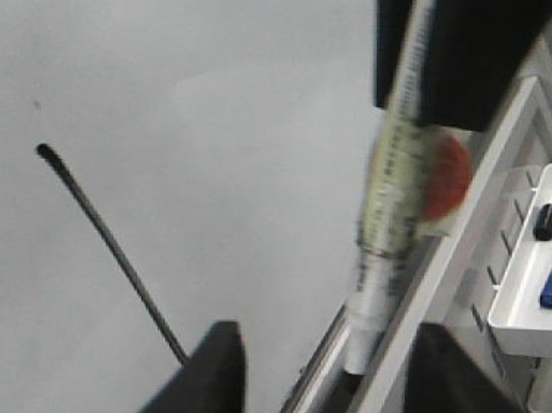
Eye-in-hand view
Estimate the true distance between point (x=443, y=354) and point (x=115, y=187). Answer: 18.9 centimeters
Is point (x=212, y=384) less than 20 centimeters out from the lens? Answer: yes
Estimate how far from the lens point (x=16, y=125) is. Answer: 24.3 centimeters
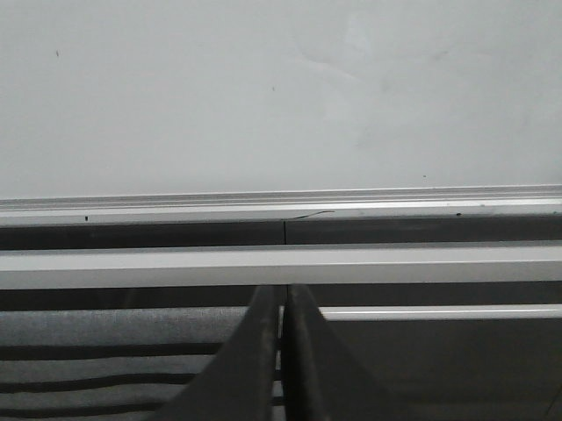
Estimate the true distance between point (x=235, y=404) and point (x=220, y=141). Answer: 19.0 centimeters
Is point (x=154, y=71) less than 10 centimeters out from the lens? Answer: no
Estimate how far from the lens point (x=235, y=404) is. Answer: 6.3 centimeters
